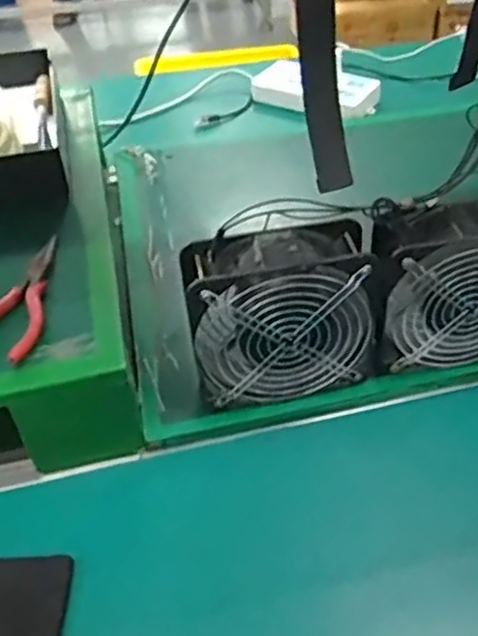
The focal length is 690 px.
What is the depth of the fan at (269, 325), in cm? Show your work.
Edge pixels: (189, 324), (381, 300)
Physical size ≈ 16.2 cm
Size in pixels = √((381 − 189)² + (324 − 300)²) = 193 px
Depth = focal length × physical size / size in pixels = 690 × 16.2 / 193 = 57.9 cm
